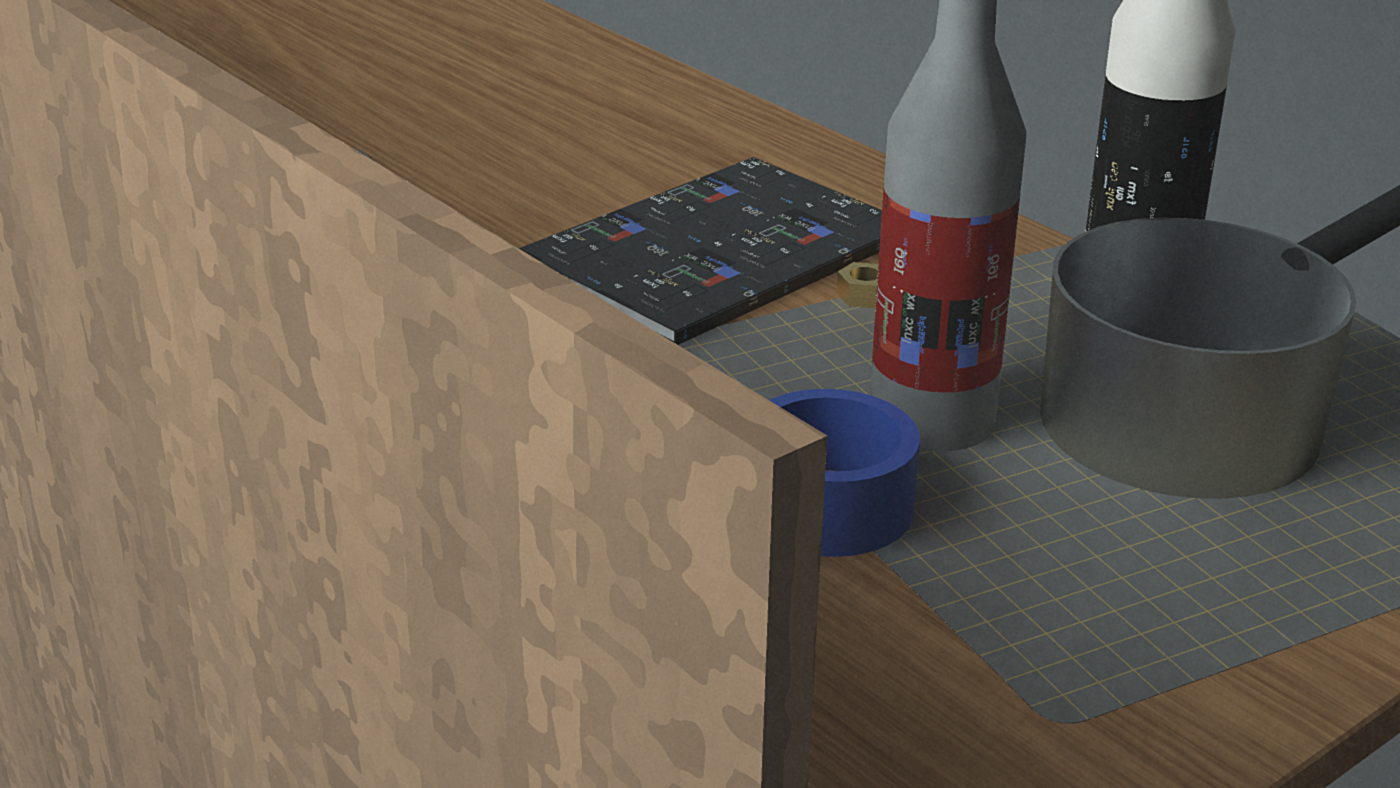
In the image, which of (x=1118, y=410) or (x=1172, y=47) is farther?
(x=1172, y=47)

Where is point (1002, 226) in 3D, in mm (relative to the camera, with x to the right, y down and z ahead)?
(166, -92, 1041)

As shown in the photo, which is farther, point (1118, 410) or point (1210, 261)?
point (1210, 261)

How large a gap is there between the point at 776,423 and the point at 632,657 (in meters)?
0.119

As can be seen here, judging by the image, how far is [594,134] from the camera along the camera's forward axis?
1505mm

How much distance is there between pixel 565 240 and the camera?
1314 millimetres

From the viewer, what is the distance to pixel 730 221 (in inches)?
52.91

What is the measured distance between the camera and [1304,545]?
40.42 inches

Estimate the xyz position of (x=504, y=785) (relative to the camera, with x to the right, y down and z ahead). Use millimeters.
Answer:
(-75, 149, 722)

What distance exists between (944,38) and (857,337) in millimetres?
266

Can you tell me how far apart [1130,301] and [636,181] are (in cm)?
41.4

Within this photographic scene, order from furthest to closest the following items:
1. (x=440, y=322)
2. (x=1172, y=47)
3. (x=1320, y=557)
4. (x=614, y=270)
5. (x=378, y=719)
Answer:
(x=614, y=270) → (x=1172, y=47) → (x=1320, y=557) → (x=378, y=719) → (x=440, y=322)

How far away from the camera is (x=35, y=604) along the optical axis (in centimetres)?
118.8

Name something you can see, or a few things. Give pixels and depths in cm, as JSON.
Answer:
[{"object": "book", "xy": [714, 247], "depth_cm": 130.8}]

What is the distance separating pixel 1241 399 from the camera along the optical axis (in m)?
1.030

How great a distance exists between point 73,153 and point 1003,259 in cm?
49.4

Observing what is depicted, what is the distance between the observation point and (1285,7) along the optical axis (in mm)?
3694

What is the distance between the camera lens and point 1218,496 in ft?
3.491
